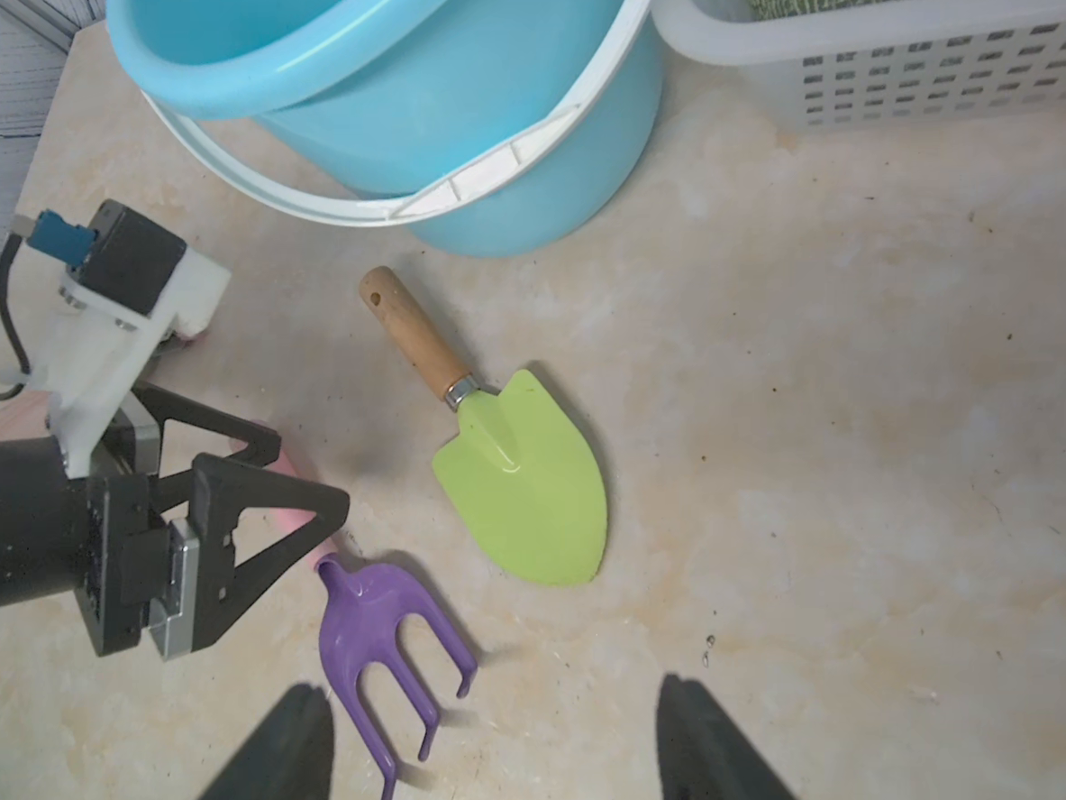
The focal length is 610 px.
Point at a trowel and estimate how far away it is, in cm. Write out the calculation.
Position in the image: (516, 472)
Opposite edges: (396, 275), (586, 580)
Apparent size = sqrt((586 - 396)^2 + (580 - 275)^2) = 359 px
Real size ≈ 17.4 cm
Distance = focal length * real size / apparent size = 610 * 17.4 / 359 = 29.6 cm
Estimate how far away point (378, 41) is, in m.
0.167
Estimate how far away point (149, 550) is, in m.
0.216
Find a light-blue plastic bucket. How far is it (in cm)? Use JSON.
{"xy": [390, 58], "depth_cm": 18.0}
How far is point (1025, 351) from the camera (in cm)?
22.2
